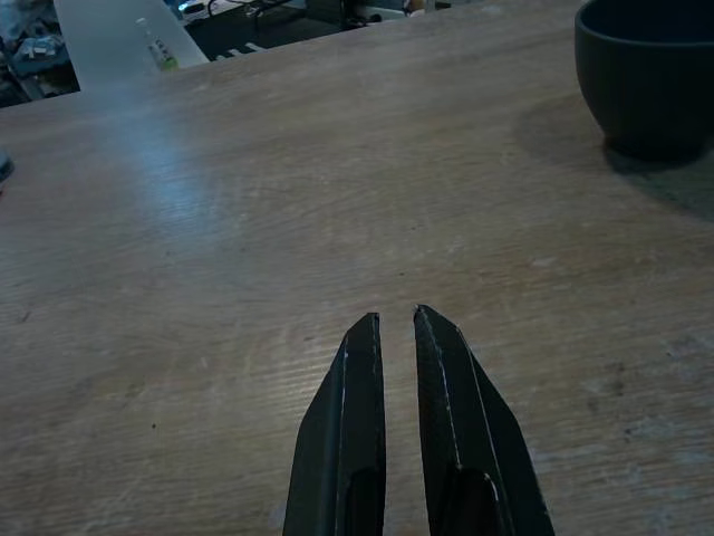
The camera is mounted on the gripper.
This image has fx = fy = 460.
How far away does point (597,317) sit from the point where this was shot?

6.9 in

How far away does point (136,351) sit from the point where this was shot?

8.3 in

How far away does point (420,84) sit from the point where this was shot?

14.2 in

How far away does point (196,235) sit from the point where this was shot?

10.5 in

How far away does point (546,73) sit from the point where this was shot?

13.2 in

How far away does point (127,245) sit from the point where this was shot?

10.7 in

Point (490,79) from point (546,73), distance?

1.6 in

